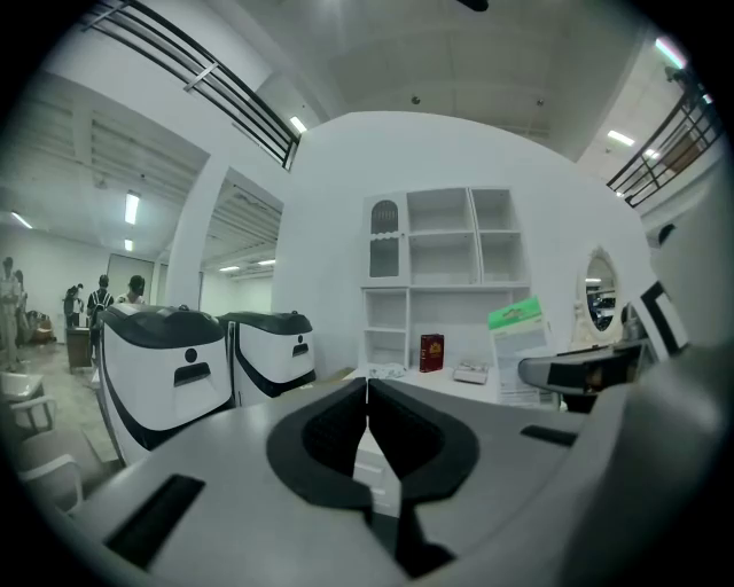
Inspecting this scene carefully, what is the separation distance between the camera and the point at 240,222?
8.877ft

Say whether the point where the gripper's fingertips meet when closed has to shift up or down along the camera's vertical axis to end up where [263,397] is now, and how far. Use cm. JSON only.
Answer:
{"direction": "down", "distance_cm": 55.5}

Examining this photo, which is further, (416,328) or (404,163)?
(404,163)

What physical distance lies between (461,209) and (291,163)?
7.908ft

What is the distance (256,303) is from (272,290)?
3542 mm

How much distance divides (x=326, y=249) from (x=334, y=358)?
3.228 feet

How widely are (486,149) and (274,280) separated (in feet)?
8.053

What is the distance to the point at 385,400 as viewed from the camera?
0.087 m

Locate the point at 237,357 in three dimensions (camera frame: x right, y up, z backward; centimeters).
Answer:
(-78.9, -39.6, -88.6)

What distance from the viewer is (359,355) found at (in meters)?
1.076

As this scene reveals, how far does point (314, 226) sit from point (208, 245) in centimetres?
407.1

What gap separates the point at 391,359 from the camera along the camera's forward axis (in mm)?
1218

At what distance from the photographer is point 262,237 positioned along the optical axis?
3.387 meters

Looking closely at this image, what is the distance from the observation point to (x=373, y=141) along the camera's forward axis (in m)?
1.527

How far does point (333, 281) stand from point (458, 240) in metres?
1.034

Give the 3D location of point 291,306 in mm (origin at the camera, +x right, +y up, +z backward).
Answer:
(-753, -139, -1667)

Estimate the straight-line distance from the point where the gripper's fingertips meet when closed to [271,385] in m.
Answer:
1.064

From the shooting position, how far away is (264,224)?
2853mm

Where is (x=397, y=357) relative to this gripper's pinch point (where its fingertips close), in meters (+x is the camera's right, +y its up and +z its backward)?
(0.217, -0.415, -1.096)

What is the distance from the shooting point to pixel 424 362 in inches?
38.30

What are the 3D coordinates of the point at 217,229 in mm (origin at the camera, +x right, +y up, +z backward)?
(-3072, 1304, -2802)

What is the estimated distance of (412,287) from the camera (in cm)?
99.4

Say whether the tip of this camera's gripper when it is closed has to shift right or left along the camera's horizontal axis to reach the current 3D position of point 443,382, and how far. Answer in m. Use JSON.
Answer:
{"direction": "right", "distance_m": 0.393}

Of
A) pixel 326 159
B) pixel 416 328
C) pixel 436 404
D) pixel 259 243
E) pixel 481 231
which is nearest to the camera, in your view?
pixel 436 404

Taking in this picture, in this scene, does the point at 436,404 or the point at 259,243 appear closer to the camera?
the point at 436,404

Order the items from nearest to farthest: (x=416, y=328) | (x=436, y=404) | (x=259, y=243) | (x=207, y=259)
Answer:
(x=436, y=404)
(x=416, y=328)
(x=259, y=243)
(x=207, y=259)

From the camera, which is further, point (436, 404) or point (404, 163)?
point (404, 163)
